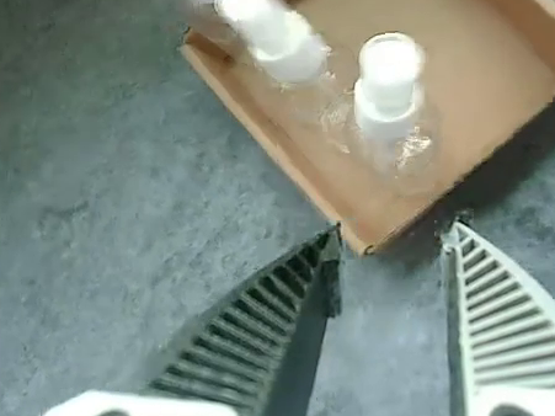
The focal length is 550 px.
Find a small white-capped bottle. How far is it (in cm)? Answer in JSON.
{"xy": [286, 47], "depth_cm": 19.7}
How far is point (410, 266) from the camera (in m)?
0.303
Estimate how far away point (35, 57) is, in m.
0.367
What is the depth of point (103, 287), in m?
0.333
